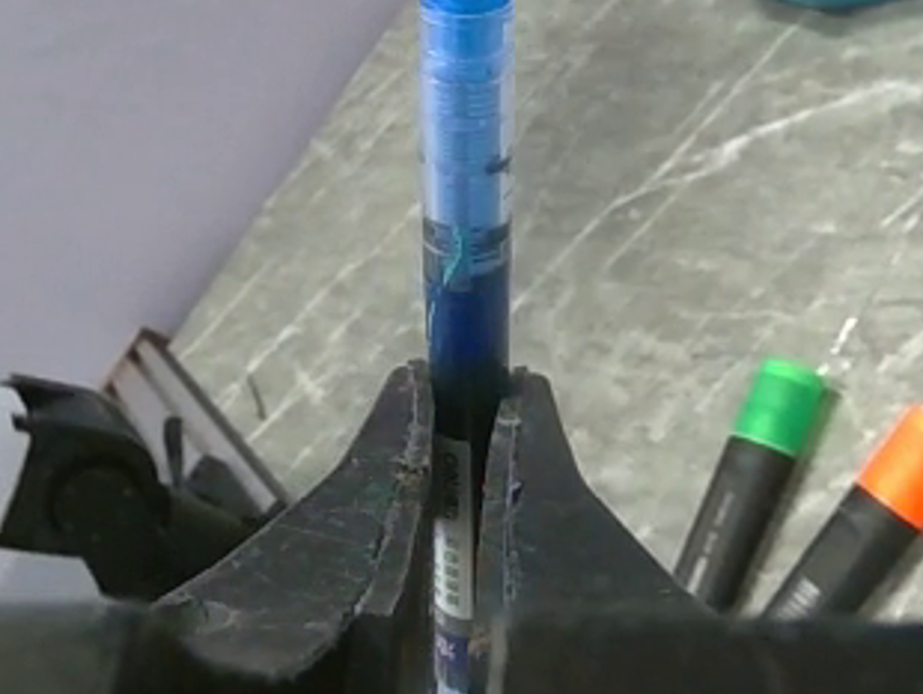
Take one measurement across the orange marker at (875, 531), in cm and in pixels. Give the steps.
Real span ≈ 2.4 cm
Edges: (841, 505), (904, 554)
Span in the image = √((904 - 841)² + (554 - 505)²) = 80 px
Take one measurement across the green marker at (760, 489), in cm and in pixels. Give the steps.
Real span ≈ 2.6 cm
Edges: (717, 470), (785, 500)
Span in the image = √((785 - 717)² + (500 - 470)²) = 74 px
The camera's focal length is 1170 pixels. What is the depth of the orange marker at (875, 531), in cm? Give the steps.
Depth = focal length × real span / span in the image = 1170 × 2.4 / 80 = 35.1 cm
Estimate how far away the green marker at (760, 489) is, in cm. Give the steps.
Depth = focal length × real span / span in the image = 1170 × 2.6 / 74 = 41.1 cm
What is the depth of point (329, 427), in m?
0.641
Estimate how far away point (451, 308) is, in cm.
12.7
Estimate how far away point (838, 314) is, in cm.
44.5
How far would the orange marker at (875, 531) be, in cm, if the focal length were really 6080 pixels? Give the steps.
Depth = focal length × real span / span in the image = 6080 × 2.4 / 80 = 182.4 cm
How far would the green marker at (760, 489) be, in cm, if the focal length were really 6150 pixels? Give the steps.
Depth = focal length × real span / span in the image = 6150 × 2.6 / 74 = 216.1 cm
